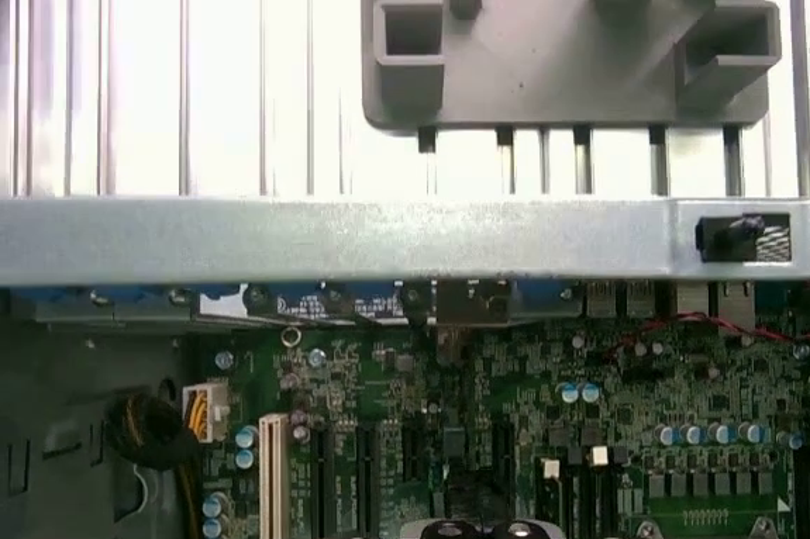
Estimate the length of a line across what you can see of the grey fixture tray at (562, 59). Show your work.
Actual span: about 19.5 cm
Opposite edges: (362, 55), (781, 55)
Span in the image = 781 - 362 = 419 px
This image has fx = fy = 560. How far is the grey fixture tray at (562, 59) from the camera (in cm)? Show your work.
Distance = focal length * actual span / span in the image = 560 * 19.5 / 419 = 26.1 cm
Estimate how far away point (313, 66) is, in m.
0.280
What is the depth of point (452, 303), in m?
0.143
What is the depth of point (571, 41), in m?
0.281
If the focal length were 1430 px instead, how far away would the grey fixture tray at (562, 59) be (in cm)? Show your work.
Distance = focal length * actual span / span in the image = 1430 * 19.5 / 419 = 66.6 cm
